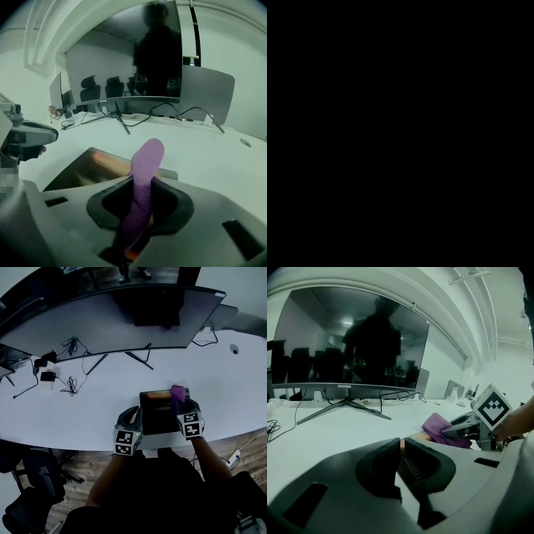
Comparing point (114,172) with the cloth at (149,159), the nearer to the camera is the cloth at (149,159).
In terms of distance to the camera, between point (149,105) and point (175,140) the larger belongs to point (149,105).
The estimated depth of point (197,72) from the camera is 20.8cm.
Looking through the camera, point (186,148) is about 18.1cm away.
